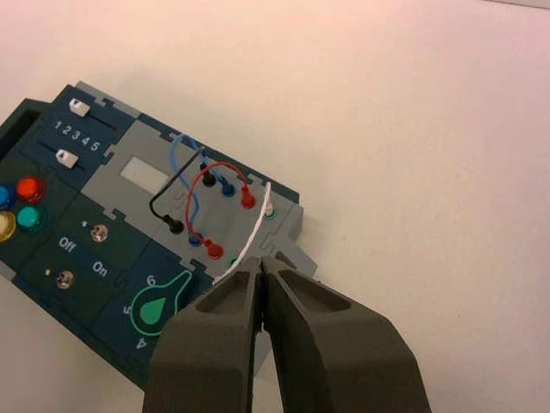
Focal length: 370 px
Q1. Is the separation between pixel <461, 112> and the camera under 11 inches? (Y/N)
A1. N.

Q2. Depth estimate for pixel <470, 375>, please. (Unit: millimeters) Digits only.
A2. 368

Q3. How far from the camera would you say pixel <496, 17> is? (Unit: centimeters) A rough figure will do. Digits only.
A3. 51

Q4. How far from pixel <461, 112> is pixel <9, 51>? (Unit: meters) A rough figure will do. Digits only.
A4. 0.68

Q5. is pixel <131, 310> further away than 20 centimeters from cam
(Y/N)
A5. Y.

